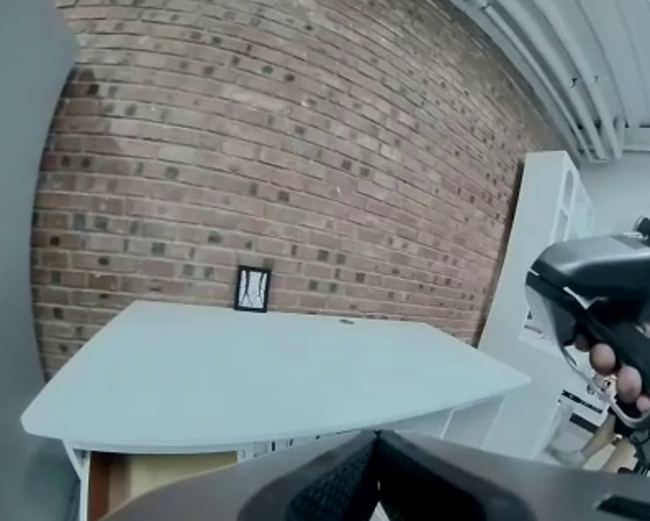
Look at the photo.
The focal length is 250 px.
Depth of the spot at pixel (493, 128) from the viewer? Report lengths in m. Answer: 1.194 m.
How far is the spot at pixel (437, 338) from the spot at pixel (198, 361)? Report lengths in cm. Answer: 85.5 cm.
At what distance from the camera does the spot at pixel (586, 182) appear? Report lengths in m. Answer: 1.629 m.
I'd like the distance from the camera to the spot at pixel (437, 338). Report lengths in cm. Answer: 90.6 cm.
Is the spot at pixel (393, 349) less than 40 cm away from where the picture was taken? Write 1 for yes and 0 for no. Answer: 0
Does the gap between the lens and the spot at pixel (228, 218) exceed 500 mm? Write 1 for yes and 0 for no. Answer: 1
